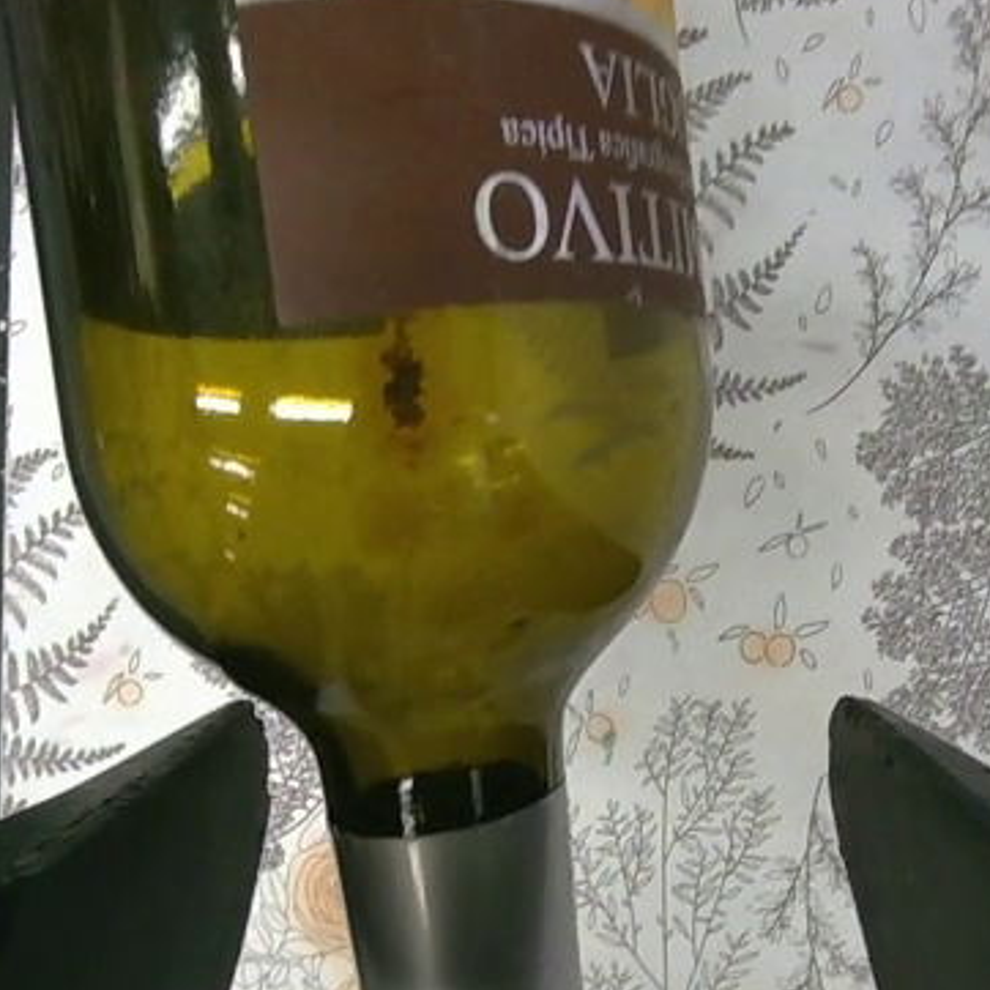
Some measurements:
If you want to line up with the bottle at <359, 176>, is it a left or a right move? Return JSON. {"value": "left"}
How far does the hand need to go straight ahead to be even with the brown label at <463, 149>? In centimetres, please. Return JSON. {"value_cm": 0.8}
